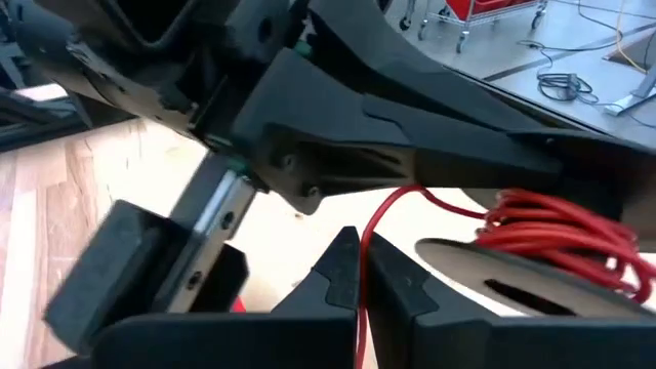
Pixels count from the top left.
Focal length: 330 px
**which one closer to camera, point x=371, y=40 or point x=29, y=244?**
Point x=371, y=40

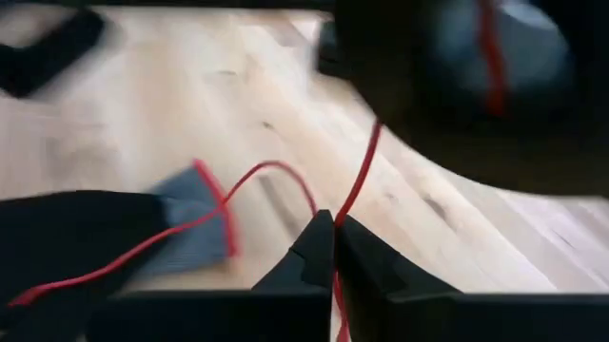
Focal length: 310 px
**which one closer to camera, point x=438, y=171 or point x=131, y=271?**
Point x=131, y=271

